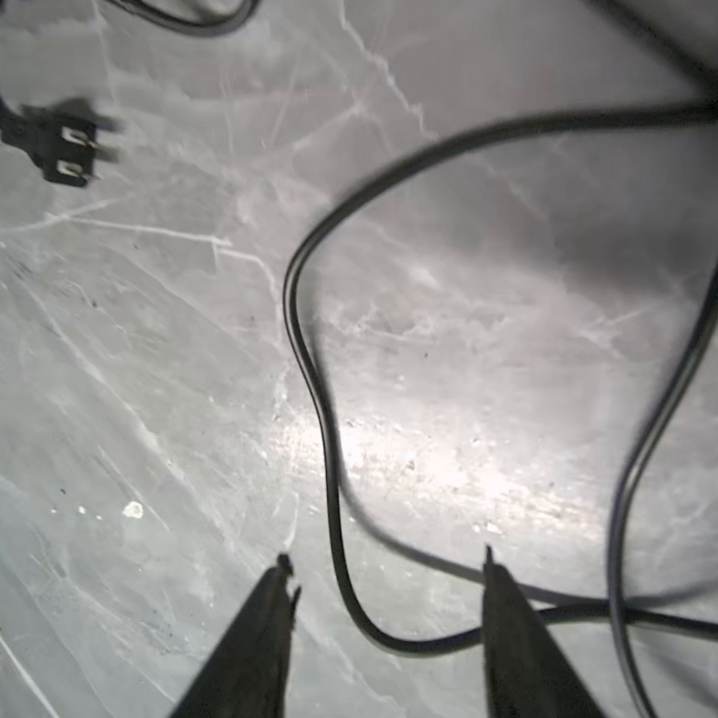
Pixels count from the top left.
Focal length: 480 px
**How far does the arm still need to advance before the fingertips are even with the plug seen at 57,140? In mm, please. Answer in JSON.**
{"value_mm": 146}

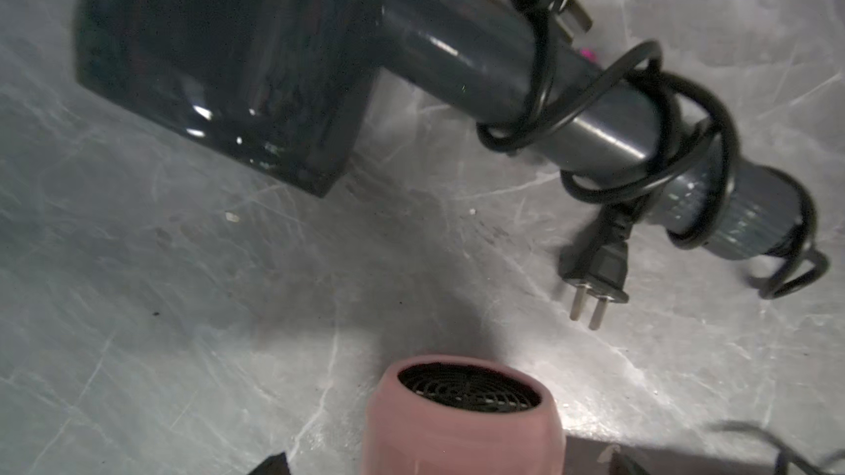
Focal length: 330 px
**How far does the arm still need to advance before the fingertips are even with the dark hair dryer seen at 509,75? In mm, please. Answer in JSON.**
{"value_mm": 62}

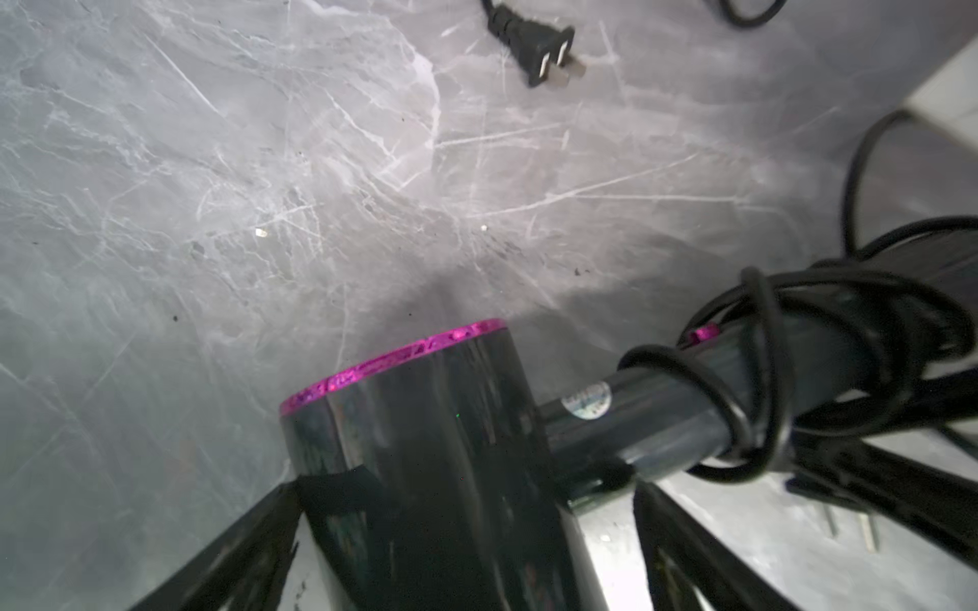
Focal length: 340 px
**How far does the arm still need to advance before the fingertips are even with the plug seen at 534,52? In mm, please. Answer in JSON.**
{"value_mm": 149}

